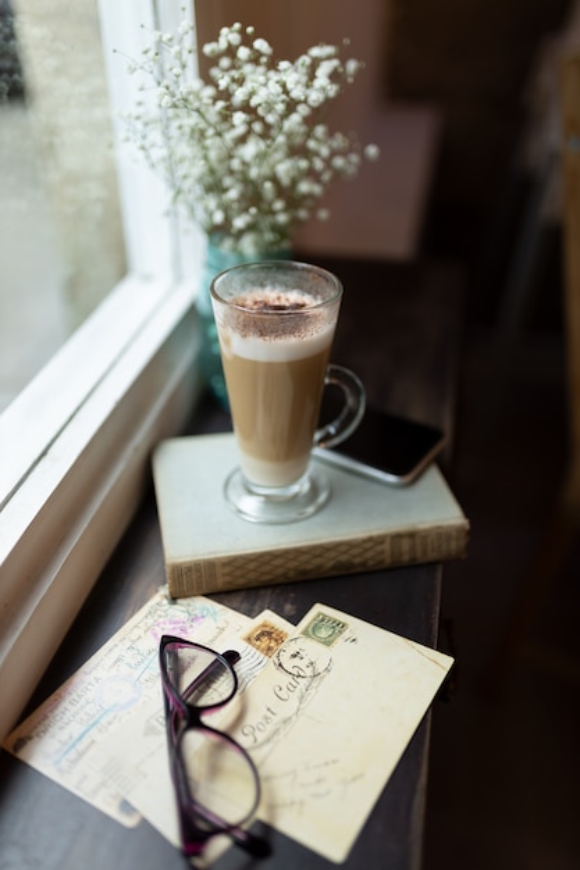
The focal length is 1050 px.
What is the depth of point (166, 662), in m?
0.546
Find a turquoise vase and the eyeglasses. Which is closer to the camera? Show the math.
Turquoise vase: at (206, 310), depth ≈ 71.9 cm
Eyeglasses: at (206, 749), depth ≈ 51.1 cm
Compare the depths: 51.1 < 71.9
Answer: eyeglasses
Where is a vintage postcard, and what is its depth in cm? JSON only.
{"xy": [333, 724], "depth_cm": 52.2}
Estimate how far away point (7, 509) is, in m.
0.559
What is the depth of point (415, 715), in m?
0.527
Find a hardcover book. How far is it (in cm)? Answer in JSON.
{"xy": [301, 544], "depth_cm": 59.4}
